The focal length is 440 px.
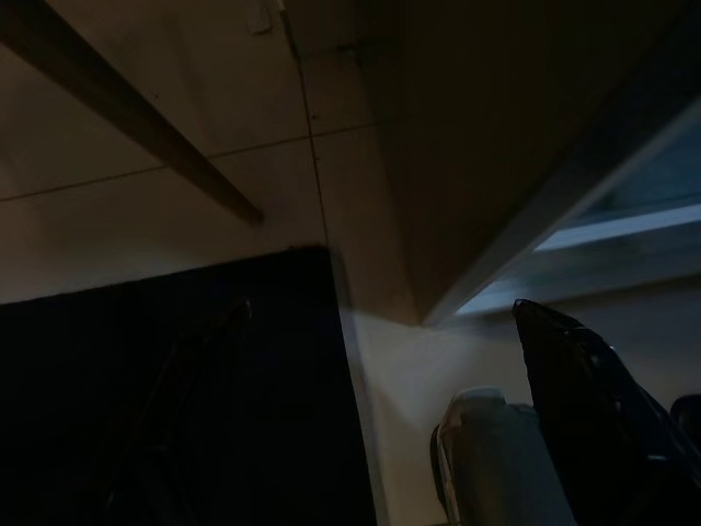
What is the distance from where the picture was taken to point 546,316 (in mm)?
97

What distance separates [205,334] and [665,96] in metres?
0.089

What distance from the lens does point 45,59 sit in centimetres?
24.0

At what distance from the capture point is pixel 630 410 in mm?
69

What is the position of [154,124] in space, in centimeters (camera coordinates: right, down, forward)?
(-13.5, -9.6, 29.8)

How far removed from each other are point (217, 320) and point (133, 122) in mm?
249

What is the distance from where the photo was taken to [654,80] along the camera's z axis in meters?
0.064

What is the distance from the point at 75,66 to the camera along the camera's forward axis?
0.808ft

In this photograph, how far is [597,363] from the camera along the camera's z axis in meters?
0.078

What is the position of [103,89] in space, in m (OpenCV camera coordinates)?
(-0.151, -0.107, 0.263)

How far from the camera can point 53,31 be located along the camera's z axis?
23.3 centimetres

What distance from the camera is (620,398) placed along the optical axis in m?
0.071

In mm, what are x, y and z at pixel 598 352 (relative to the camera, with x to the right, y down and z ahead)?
(46, 16, 80)

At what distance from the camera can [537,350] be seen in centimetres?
9.9
